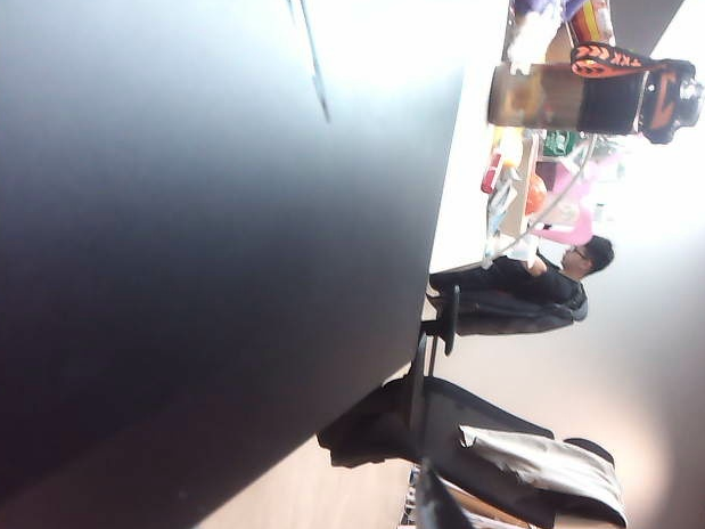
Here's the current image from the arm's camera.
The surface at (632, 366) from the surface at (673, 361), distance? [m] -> 0.143
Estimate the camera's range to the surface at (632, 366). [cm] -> 202.1
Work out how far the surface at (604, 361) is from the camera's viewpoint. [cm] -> 205.2
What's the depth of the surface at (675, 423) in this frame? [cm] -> 201.9
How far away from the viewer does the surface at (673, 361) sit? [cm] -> 197.0
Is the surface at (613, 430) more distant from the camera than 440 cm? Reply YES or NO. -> NO.
